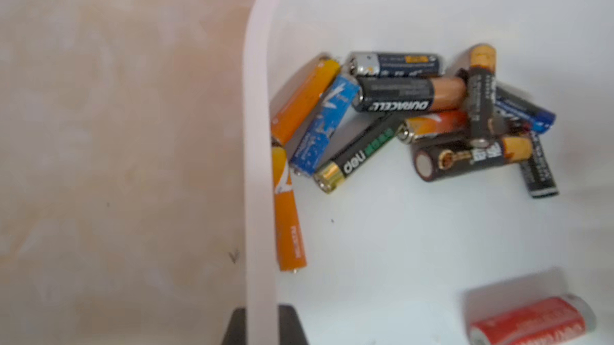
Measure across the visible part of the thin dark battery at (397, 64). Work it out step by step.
Real size ≈ 4.4 cm
Endpoints: (348, 63), (442, 65)
Size in the image = √((442 - 348)² + (65 - 63)²) = 94 px
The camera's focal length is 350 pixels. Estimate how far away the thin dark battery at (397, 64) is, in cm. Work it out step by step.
Depth = focal length × real size / size in the image = 350 × 4.4 / 94 = 16.4 cm
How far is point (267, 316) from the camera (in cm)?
6.6
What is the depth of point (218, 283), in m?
0.131
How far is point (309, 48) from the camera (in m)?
0.143
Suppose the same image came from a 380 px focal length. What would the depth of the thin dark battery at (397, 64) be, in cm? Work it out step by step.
Depth = focal length × real size / size in the image = 380 × 4.4 / 94 = 17.8 cm
